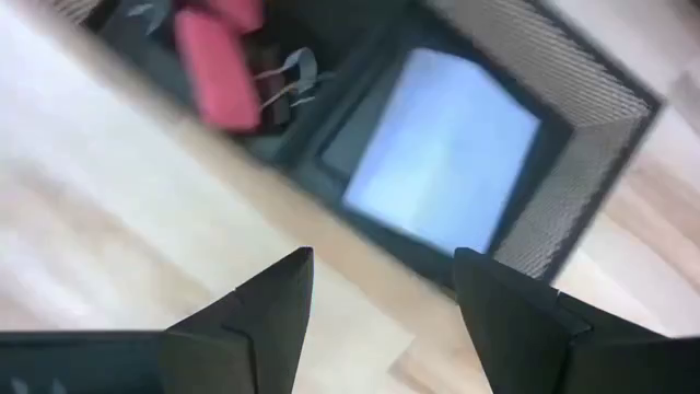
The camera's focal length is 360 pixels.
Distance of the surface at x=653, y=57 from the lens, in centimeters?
Looks like 18.6 centimeters.
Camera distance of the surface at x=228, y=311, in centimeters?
6.6 centimeters or so.
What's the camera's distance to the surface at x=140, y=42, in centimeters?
That's 15.5 centimeters.
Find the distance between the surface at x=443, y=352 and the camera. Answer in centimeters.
About 17.6 centimeters.
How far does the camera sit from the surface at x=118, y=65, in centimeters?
I'd estimate 15.9 centimeters.
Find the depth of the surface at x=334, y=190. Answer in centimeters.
Maybe 16.5 centimeters.
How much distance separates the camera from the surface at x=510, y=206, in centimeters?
The camera is 17.2 centimeters from the surface at x=510, y=206.
